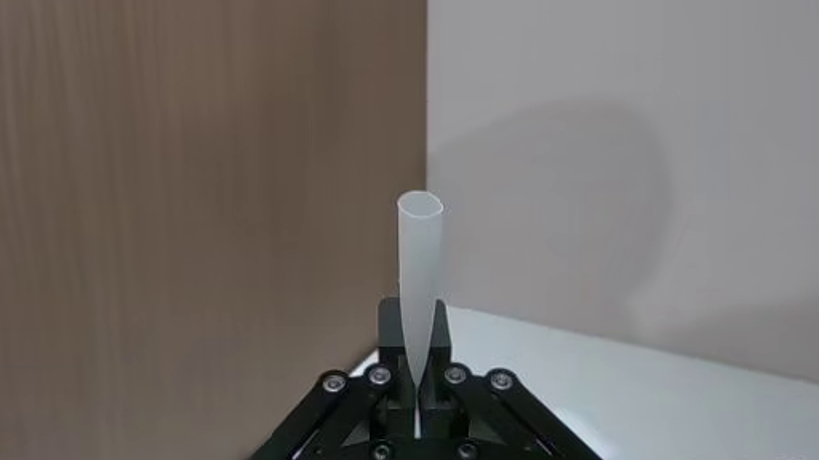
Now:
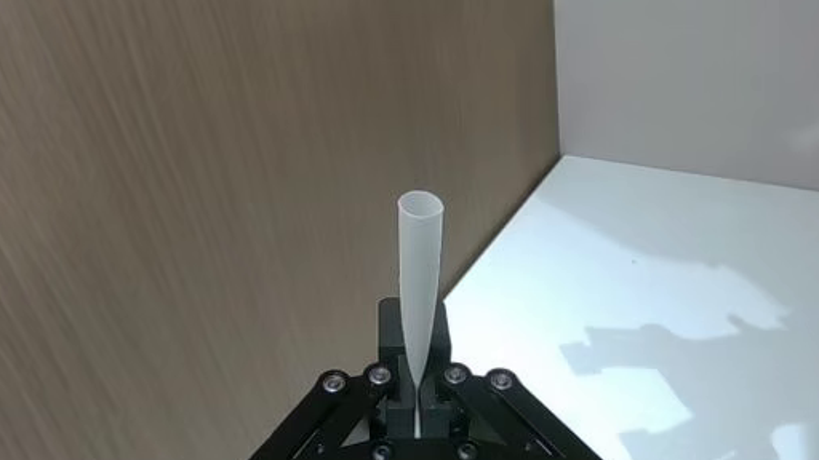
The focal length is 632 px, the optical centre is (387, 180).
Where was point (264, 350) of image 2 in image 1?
[86, 448]
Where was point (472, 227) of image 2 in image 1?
[331, 356]
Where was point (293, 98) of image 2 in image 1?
[162, 190]
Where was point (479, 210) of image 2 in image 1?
[339, 339]
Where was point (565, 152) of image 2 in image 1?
hidden
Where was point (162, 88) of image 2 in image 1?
[31, 153]
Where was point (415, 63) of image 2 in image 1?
[288, 183]
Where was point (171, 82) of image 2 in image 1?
[42, 149]
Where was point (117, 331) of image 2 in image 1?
out of view
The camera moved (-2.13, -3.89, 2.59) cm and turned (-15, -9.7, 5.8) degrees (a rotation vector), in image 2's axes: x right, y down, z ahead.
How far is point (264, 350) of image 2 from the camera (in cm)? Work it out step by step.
Match in image 1: (86, 448)
Lens distortion: small
Corrected for the turn = (86, 448) rotated by (15, 9.7, -5.8) degrees = (242, 279)
Parallax in y = 279 - 350 = -71 px
Pixels from centre = 279 - 180 = 99 px
Depth = (focal length * move down - pixels from centre * move ahead) / parallax = (632 * (-3.89) - 99 * 2.59) / (-71) = (-2458.48 - 256.41) / (-71) = -2714.89 / (-71) = 38.2 cm
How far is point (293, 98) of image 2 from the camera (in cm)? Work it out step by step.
Match in image 1: (162, 190)
Lens distortion: small
Corrected for the turn = (162, 190) rotated by (15, 9.7, -5.8) degrees = (267, 42)
Parallax in y = 42 - 98 = -56 px
Pixels from centre = 42 - 180 = -138 px
Depth = (focal length * move down - pixels from centre * move ahead) / parallax = (632 * (-3.89) - (-138) * 2.59) / (-56) = (-2458.48 - (-357.42)) / (-56) = -2101.06 / (-56) = 37.5 cm
